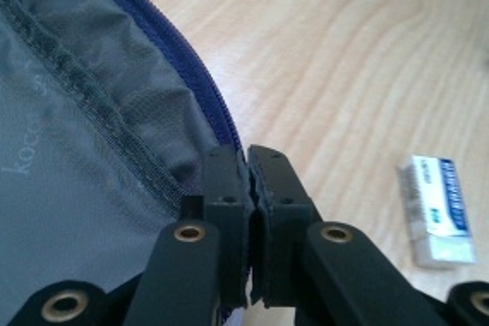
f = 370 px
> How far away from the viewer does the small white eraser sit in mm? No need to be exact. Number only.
137
